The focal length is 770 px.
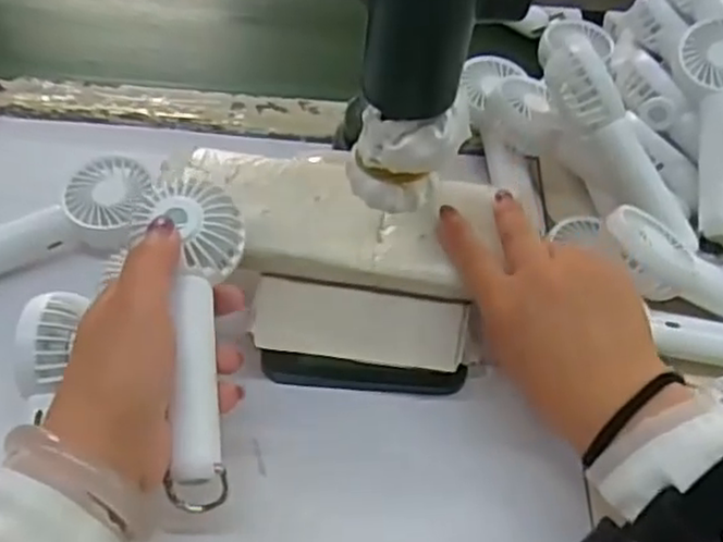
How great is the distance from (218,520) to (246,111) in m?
0.296

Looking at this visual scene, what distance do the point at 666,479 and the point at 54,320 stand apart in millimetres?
296

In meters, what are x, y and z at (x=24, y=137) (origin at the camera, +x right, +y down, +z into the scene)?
(-0.226, -0.089, 0.524)

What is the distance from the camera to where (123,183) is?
47.4 centimetres

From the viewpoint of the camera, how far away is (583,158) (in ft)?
1.606

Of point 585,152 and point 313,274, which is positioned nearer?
point 313,274

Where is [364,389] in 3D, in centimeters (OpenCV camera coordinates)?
(0.2, 6.7, 43.8)

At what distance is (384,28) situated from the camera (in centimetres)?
31.4

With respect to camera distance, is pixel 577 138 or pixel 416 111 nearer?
pixel 416 111

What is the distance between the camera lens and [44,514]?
28.7 centimetres

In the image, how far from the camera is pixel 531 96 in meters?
0.510

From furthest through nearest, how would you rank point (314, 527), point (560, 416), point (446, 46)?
point (314, 527)
point (560, 416)
point (446, 46)

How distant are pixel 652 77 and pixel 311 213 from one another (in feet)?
0.804

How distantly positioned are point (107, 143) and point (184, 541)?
0.911 feet

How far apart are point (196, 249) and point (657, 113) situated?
12.17 inches

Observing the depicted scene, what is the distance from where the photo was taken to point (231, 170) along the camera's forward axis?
0.456 metres

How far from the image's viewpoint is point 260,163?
46.3 centimetres

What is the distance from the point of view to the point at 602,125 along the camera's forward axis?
46.2cm

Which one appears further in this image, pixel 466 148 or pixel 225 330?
pixel 466 148

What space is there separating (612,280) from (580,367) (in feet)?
0.167

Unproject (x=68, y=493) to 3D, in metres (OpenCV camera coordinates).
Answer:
(-0.109, 0.083, 0.291)

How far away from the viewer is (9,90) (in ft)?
1.804

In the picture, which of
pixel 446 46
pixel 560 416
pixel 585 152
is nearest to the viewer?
pixel 446 46
